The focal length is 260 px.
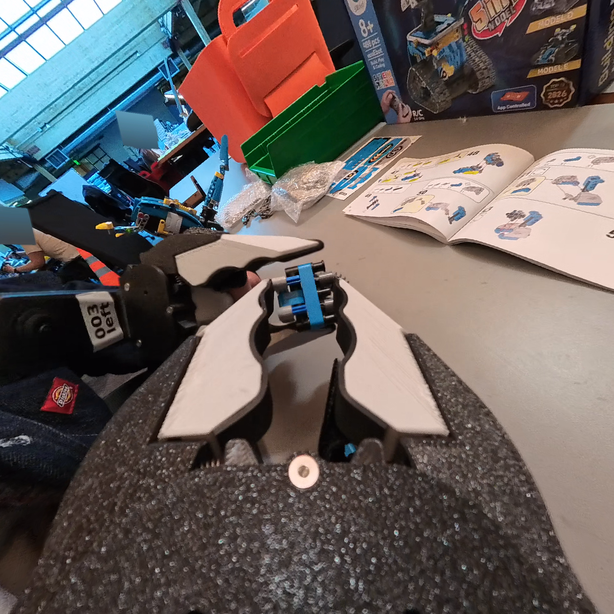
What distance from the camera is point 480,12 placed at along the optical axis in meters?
0.286

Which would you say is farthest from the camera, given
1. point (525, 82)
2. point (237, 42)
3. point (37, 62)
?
point (37, 62)

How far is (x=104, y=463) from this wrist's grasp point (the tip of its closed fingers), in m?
0.116

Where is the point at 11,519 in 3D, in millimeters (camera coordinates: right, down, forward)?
(-220, 158, 191)

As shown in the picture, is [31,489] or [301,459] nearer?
[301,459]

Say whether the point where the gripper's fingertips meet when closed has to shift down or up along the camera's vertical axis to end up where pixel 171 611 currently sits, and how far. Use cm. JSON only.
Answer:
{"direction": "down", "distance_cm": 5.8}

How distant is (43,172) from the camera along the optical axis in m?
4.990

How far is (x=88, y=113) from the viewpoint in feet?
16.209

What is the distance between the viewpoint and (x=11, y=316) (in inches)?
4.87

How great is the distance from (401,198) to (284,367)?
24.9 centimetres

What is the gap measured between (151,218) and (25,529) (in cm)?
40.9

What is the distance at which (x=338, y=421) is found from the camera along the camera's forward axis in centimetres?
7.9

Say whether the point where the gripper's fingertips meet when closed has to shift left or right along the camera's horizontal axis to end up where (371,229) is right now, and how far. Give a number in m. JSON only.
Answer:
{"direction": "right", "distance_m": 0.085}

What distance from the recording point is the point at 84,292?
0.554ft

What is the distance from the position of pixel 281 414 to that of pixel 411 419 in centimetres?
18.5

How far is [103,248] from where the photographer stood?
3.375 ft

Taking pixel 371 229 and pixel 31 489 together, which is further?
pixel 371 229

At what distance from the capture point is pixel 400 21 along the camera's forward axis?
356 mm

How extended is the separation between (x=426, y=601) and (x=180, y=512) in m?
0.041

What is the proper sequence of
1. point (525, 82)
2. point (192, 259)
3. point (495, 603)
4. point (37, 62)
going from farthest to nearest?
point (37, 62) > point (525, 82) > point (192, 259) > point (495, 603)

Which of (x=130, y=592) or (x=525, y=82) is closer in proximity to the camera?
(x=130, y=592)

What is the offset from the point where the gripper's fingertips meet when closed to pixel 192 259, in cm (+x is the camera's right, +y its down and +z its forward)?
(-7.6, -1.7, 2.1)

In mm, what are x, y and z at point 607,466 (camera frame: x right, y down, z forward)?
(144, 77, 124)

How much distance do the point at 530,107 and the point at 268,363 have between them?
1.453 ft

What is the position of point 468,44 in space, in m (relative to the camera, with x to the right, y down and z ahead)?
(0.198, -0.323, 0.317)

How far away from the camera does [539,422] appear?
5.71 inches

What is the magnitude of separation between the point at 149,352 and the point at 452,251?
11.02 inches
